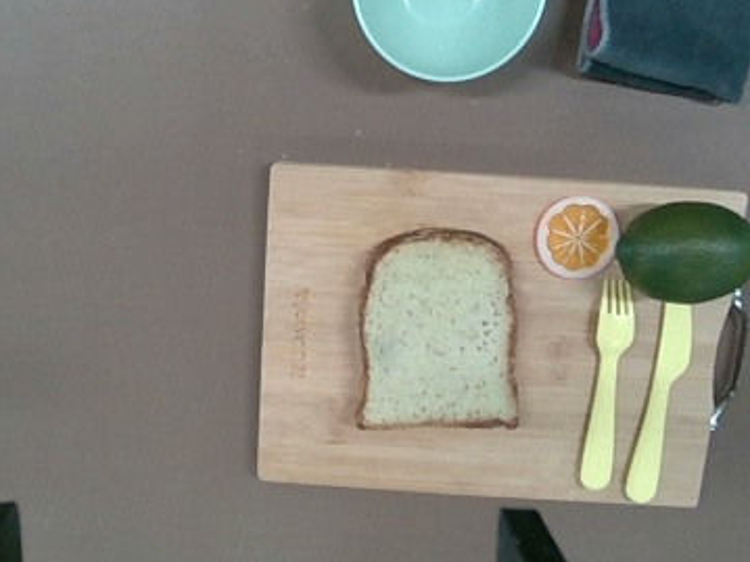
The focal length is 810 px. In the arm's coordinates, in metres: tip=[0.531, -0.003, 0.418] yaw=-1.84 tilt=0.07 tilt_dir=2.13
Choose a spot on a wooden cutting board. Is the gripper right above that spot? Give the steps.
Wooden cutting board: pixel (331, 214)
Where the gripper would land: (326, 222)
Gap right in the image ≈ 0.003 m
Gap up in the image ≈ 0.006 m
Image right, in the arm's axes = (cos(yaw), sin(yaw)) = (cos(-1.84), sin(-1.84)) = (-0.266, -0.964)
Image up, in the arm's axes = (-sin(yaw), cos(yaw)) = (0.964, -0.266)
Move = gap right · image right + gap up · image up = 0.003 · (-0.266, -0.964) + 0.006 · (0.964, -0.266) = (0.005, -0.004) m
Goal = tip + move = (0.531, -0.003) + (0.005, -0.004) = (0.536, -0.007) m
Length of the move = √(0.005² + (-0.004)²) = 0.006 m
Lined up (within 0.02 m)? 0.006 < 0.02, so yes
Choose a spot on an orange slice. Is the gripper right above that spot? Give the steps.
Orange slice: pixel (577, 228)
Where the gripper would land: (326, 222)
Gap right in the image ≈ 0.173 m
Gap up in the image ≈ -0.005 m
Image right, in the arm's axes = (cos(yaw), sin(yaw)) = (cos(-1.84), sin(-1.84)) = (-0.266, -0.964)
Image up, in the arm's axes = (-sin(yaw), cos(yaw)) = (0.964, -0.266)
Move = gap right · image right + gap up · image up = 0.173 · (-0.266, -0.964) + (-0.005) · (0.964, -0.266) = (-0.051, -0.165) m
Goal = tip + move = (0.531, -0.003) + (-0.051, -0.165) = (0.480, -0.168) m
Length of the move = √((-0.051)² + (-0.165)²) = 0.173 m
Lined up (within 0.02 m)? 0.173 ≥ 0.02, so no
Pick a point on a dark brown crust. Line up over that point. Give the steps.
Dark brown crust: pixel (448, 235)
Where the gripper would land: (326, 222)
Gap right in the image ≈ 0.083 m
Gap up in the image ≈ -0.007 m
Image right, in the arm's axes = (cos(yaw), sin(yaw)) = (cos(-1.84), sin(-1.84)) = (-0.266, -0.964)
Image up, in the arm's axes = (-sin(yaw), cos(yaw)) = (0.964, -0.266)
Move = gap right · image right + gap up · image up = 0.083 · (-0.266, -0.964) + (-0.007) · (0.964, -0.266) = (-0.029, -0.078) m
Goal = tip + move = (0.531, -0.003) + (-0.029, -0.078) = (0.502, -0.081) m
Length of the move = √((-0.029)² + (-0.078)²) = 0.083 m
Lined up to begin with (within 0.02 m)? 0.083 ≥ 0.02, so no
